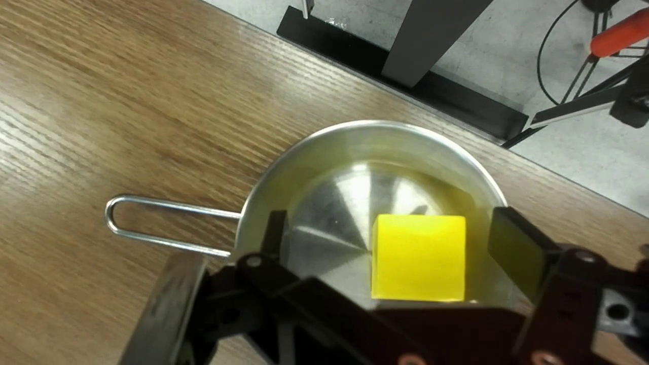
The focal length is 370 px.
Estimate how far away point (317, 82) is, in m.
0.203
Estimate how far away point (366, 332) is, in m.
0.077
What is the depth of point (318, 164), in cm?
19.1
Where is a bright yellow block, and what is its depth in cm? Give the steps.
Location: (418, 241)
Edges: (372, 256), (465, 258)
Size in pixels = sqrt((465 - 372)^2 + (258 - 256)^2) = 93 px
Real size: about 4.2 cm
Depth = focal length * real size / size in pixels = 370 * 4.2 / 93 = 16.7 cm
